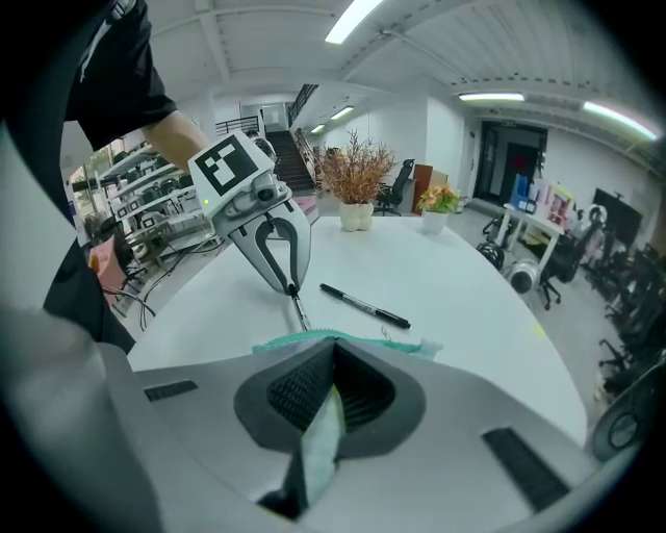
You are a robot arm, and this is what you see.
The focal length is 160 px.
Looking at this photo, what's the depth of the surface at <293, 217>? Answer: 7.1 inches.
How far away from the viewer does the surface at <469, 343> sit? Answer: 6.1 inches.
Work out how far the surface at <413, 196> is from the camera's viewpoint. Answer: 112.4 inches.
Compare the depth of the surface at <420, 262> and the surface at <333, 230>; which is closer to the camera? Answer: The surface at <420, 262>.
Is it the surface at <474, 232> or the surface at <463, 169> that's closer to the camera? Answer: The surface at <474, 232>.
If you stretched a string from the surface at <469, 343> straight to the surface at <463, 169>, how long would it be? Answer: 186.6 inches.
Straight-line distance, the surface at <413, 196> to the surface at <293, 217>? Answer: 134.0 inches.
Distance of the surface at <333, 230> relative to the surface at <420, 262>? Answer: 10.5 inches.
